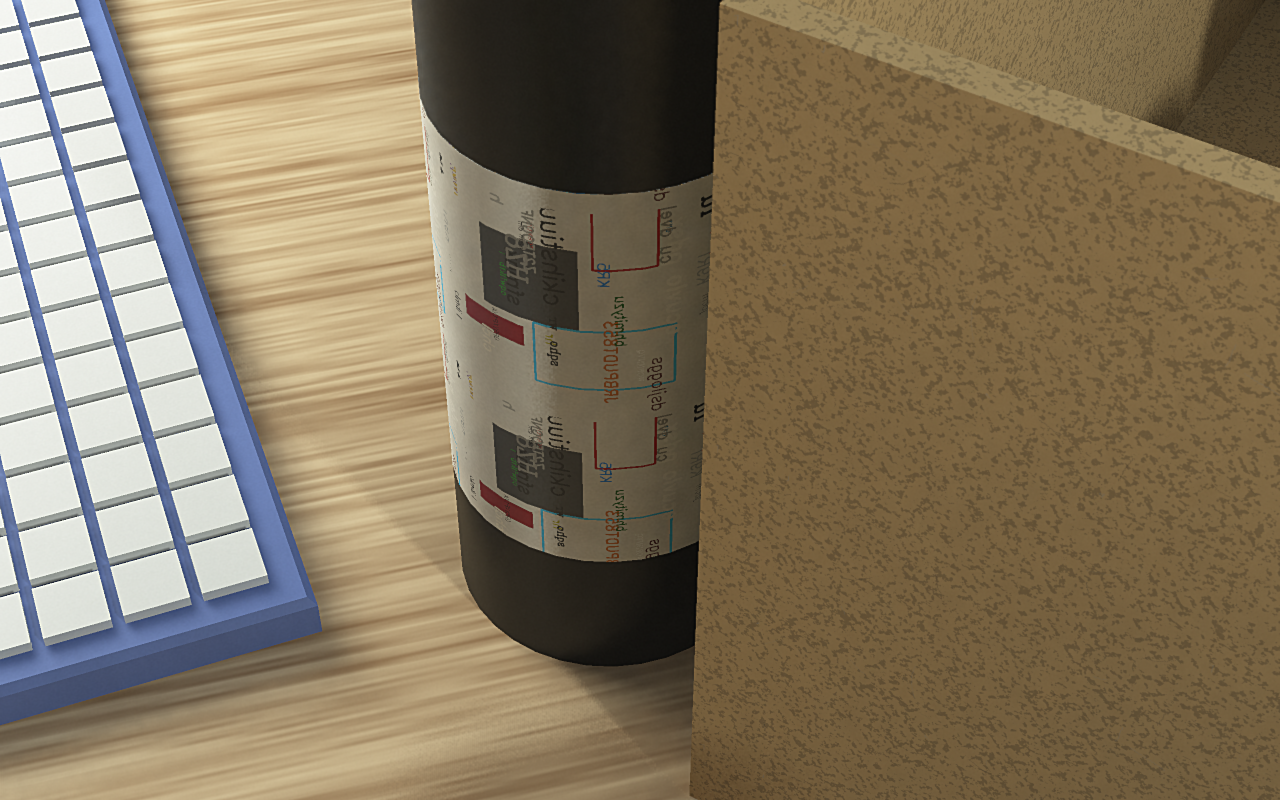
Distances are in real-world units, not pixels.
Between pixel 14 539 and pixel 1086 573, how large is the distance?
0.279m

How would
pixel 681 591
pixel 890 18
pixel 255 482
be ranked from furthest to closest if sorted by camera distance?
pixel 255 482
pixel 681 591
pixel 890 18

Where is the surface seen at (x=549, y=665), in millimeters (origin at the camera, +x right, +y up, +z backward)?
(-22, -65, -506)

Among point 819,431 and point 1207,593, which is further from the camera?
point 819,431

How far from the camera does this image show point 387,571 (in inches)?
20.70

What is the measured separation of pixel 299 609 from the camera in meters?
0.502

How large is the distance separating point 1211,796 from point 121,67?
0.417 metres

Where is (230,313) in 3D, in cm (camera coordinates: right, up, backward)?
(-11.7, 2.5, -59.1)

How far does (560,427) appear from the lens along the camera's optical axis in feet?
1.463

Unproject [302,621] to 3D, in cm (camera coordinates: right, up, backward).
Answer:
(-8.2, -5.4, -50.5)

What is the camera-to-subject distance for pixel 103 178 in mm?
606

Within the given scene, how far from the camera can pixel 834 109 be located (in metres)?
0.323

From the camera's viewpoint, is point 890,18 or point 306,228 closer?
point 890,18

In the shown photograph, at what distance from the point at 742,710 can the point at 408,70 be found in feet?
0.984

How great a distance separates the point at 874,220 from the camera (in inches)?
13.12

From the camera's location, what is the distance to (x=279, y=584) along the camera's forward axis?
1.656 feet

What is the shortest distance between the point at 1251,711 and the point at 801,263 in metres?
0.110

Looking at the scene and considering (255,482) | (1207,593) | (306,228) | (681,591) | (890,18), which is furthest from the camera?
(306,228)

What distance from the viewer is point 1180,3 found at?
0.579m

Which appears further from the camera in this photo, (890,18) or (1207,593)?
(890,18)

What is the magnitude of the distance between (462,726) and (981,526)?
0.565 ft

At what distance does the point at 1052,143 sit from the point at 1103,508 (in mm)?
72

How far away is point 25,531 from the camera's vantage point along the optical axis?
0.512 metres
